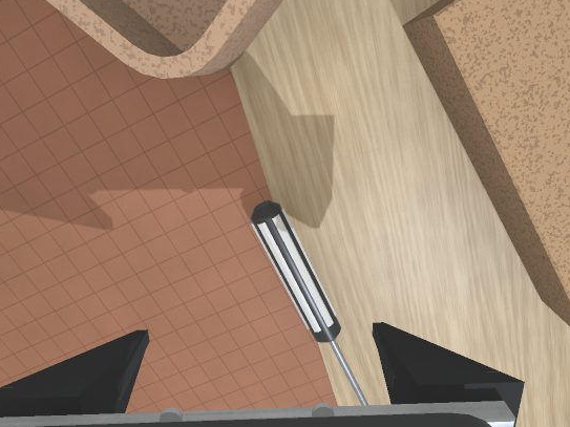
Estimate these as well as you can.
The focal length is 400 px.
The camera depth at the box at (x=543, y=121) is 4.8 inches.
In terms of distance to the camera, between the screwdriver at (x=299, y=279) and the spot at (x=497, y=149) the larger belongs to the screwdriver at (x=299, y=279).
Between the spot at (x=39, y=101) and the spot at (x=537, y=193), the one that comes first in depth is the spot at (x=537, y=193).
